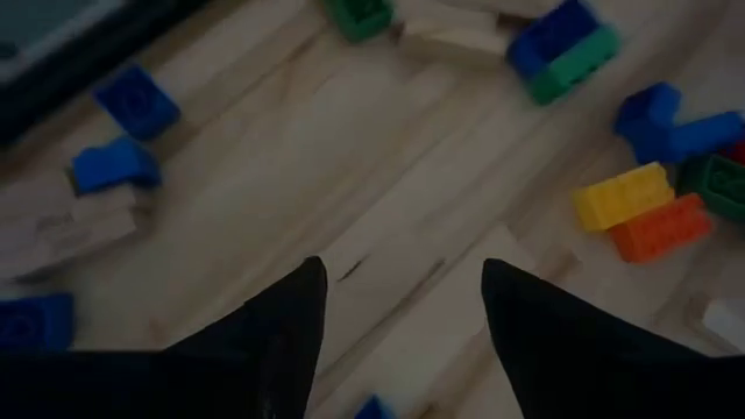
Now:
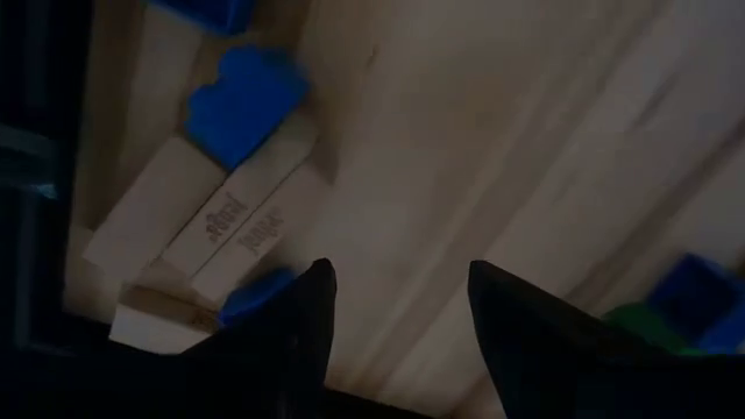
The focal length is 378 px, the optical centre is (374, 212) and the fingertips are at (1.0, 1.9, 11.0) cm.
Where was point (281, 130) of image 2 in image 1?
[123, 186]
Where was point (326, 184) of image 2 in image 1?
[134, 225]
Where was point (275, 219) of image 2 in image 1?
[85, 237]
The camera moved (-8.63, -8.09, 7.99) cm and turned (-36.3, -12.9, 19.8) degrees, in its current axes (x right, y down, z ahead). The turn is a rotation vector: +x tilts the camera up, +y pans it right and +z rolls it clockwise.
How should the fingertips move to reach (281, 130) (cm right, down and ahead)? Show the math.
Match in image 1: (123, 186)
Lens distortion: small
Without the rotation = (123, 186) rotated by (36.3, 12.9, -19.8) degrees = (161, 13)
Parallax in x = 161 - 281 = -120 px
Pixels from centre = 161 - 374 = -213 px
Depth = (focal length · move right - pixels from centre · move ahead) / parallax = (378 · (-8.63) - (-213) · 7.99) / (-120) = (-3262.14 - (-1701.87)) / (-120) = -1560.27 / (-120) = 13.0 cm
Right of the camera = (x - centre x) · depth / focal length = (281 - 374) · 13.0 / 378 = -3.2 cm
Down from the camera = (y - centre y) · depth / focal length = (130 - 212) · 13.0 / 378 = -2.8 cm
From the fingertips = (right, down, depth) - fingertips = (-3.2, -2.8, 13.0) - (1.0, 1.9, 11.0) = (-4.2, -4.7, 2.0) cm
Would closing now pinch that exact spot? no
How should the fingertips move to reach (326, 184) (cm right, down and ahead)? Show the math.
Match in image 1: (134, 225)
Lens distortion: small
Without the rotation = (134, 225) rotated by (36.3, 12.9, -19.8) degrees = (196, 49)
Parallax in y = 49 - 184 = -135 px
Pixels from centre = 49 - 212 = -163 px
Depth = (focal length · move down - pixels from centre · move ahead) / parallax = (378 · (-8.09) - (-163) · 7.99) / (-135) = (-3058.02 - (-1302.37)) / (-135) = -1755.65 / (-135) = 13.0 cm
Right of the camera = (x - centre x) · depth / focal length = (326 - 374) · 13.0 / 378 = -1.7 cm
Down from the camera = (y - centre y) · depth / focal length = (184 - 212) · 13.0 / 378 = -1.0 cm
From the fingertips = (right, down, depth) - fingertips = (-1.7, -1.0, 13.0) - (1.0, 1.9, 11.0) = (-2.7, -2.9, 2.0) cm
Would closing now pinch that exact spot? no
